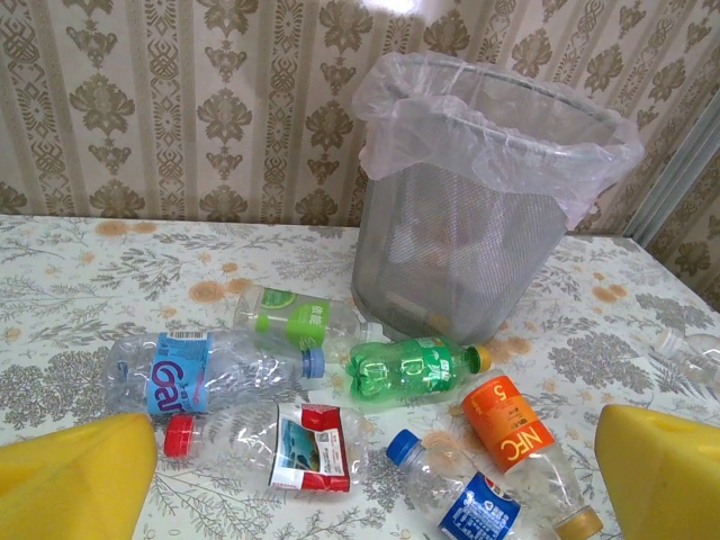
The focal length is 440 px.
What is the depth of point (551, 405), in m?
0.508
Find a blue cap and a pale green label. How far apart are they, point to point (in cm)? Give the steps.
Blue cap: at (403, 443), depth: about 38.2 cm
Pale green label: at (296, 315), depth: about 46.1 cm
Difference in the image plane: about 14.8 cm
Depth difference = 46.1 - 38.2 = 7.9 cm
Straight-line distance = sqrt(difference in the image plane^2 + depth difference^2) = sqrt(14.8^2 + 7.9^2) = 16.8 cm
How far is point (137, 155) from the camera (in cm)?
57.3
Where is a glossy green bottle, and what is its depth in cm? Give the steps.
Pixel: (411, 368)
Edges: (415, 338), (420, 395)
Apparent size = sqrt((420 - 415)^2 + (395 - 338)^2) = 57 px
True size: about 5.9 cm
Distance = focal length * true size / apparent size = 440 * 5.9 / 57 = 45.5 cm
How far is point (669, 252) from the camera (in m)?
0.895
